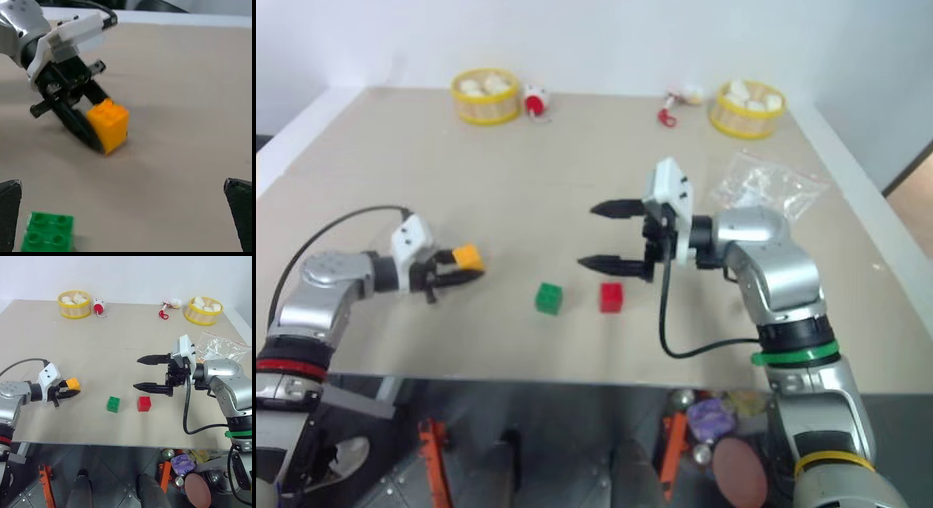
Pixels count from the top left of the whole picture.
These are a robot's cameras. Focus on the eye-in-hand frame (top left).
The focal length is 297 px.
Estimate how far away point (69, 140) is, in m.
0.32
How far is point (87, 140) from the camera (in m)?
0.30
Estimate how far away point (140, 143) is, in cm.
32.9
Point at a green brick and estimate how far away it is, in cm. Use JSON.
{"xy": [47, 245], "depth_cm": 18.3}
